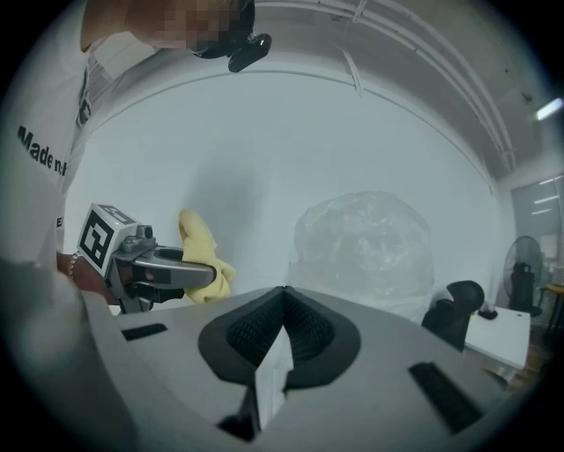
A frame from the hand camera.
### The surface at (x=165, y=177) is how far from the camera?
Around 39.1 centimeters.

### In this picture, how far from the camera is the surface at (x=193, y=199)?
Around 38.8 centimeters.

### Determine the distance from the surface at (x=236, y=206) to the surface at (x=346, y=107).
Around 64.4 centimeters.

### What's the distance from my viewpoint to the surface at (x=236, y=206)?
Around 39.0 centimeters.

